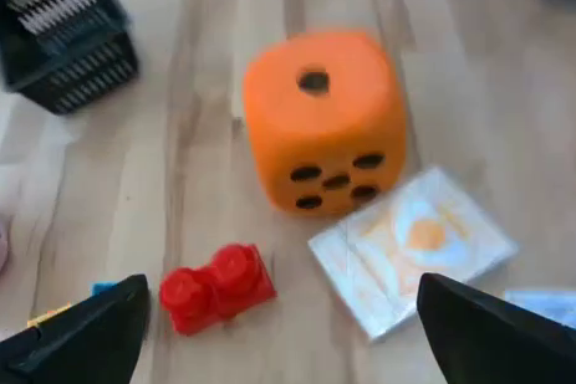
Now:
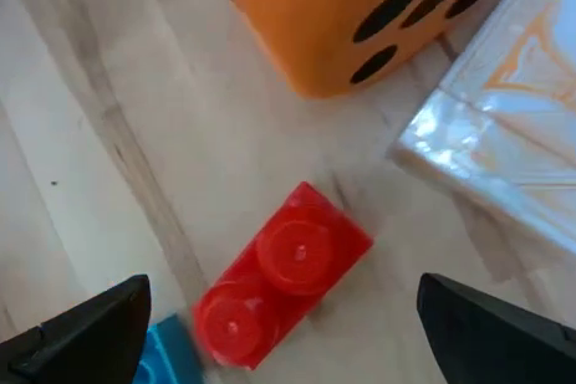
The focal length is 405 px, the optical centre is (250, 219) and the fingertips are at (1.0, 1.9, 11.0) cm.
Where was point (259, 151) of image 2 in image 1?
[242, 225]
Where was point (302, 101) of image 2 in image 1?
[272, 206]
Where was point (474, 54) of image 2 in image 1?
[357, 218]
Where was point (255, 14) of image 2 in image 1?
[255, 151]
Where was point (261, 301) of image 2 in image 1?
[201, 288]
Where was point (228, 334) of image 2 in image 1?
[175, 290]
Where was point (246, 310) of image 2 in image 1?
[191, 285]
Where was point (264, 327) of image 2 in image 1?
[196, 306]
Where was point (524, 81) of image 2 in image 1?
[375, 240]
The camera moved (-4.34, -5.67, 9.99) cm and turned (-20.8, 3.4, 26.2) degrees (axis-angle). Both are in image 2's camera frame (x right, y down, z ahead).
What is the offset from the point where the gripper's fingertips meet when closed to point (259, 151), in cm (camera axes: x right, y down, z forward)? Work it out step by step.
Match in image 1: (242, 225)
Lens distortion: small
Without the rotation = (242, 225) rotated by (20.8, -3.4, -26.2) degrees = (186, 86)
Shift in x = 186 - 259 = -73 px
Pixels from centre = 186 - 250 = -64 px
Depth = (focal length · move right - pixels from centre · move ahead) / shift = (405 · (-4.34) - (-64) · 9.99) / (-73) = (-1757.7 - (-639.36)) / (-73) = -1118.34 / (-73) = 15.3 cm
Right of the camera = (x - centre x) · depth / focal length = (259 - 250) · 15.3 / 405 = 0.3 cm
Down from the camera = (y - centre y) · depth / focal length = (151 - 219) · 15.3 / 405 = -2.6 cm
Offset = (right, down, depth) - fingertips = (0.3, -2.6, 15.3) - (1.0, 1.9, 11.0) = (-0.7, -4.5, 4.3) cm
Would closing now pinch that exact spot? no
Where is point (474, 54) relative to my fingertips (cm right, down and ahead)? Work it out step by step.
Match in image 1: (357, 218)
Lens distortion: small
Without the rotation = (357, 218) rotated by (20.8, -3.4, -26.2) degrees = (293, 23)
Shift in x = 293 - 474 = -181 px
Pixels from centre = 293 - 250 = 43 px
Depth = (focal length · move right - pixels from centre · move ahead) / shift = (405 · (-4.34) - 43 · 9.99) / (-181) = (-1757.7 - 429.57) / (-181) = -2187.27 / (-181) = 12.1 cm
Right of the camera = (x - centre x) · depth / focal length = (474 - 250) · 12.1 / 405 = 6.7 cm
Down from the camera = (y - centre y) · depth / focal length = (54 - 219) · 12.1 / 405 = -4.9 cm
Offset = (right, down, depth) - fingertips = (6.7, -4.9, 12.1) - (1.0, 1.9, 11.0) = (5.7, -6.8, 1.1) cm
Would closing now pinch that exact spot? no
